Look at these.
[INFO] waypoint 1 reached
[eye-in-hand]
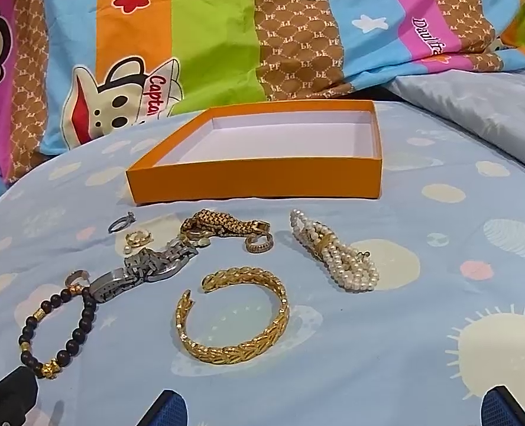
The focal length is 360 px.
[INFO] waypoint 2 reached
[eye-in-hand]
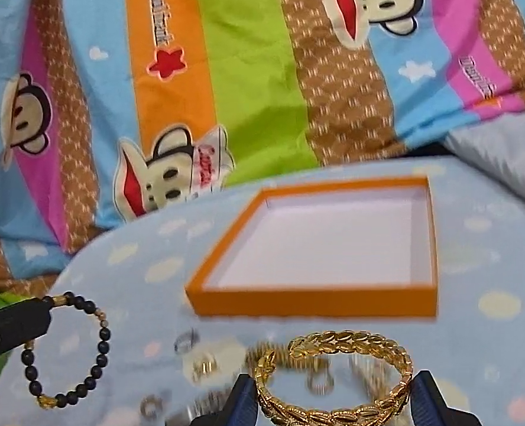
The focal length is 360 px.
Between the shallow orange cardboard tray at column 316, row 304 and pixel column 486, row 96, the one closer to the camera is the shallow orange cardboard tray at column 316, row 304.
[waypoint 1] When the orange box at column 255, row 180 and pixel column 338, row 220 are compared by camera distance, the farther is the orange box at column 255, row 180.
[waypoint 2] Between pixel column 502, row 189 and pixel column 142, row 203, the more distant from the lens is pixel column 142, row 203.
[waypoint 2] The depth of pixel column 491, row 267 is 26.3 cm.
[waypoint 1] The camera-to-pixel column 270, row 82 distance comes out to 57.8 cm.
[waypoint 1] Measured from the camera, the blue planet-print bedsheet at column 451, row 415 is 11.0 cm away.
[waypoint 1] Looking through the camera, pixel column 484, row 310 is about 15.3 cm away.
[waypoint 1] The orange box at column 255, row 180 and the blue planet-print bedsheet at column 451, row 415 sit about 20.7 cm from each other.
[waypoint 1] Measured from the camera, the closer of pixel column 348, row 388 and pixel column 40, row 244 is pixel column 348, row 388.
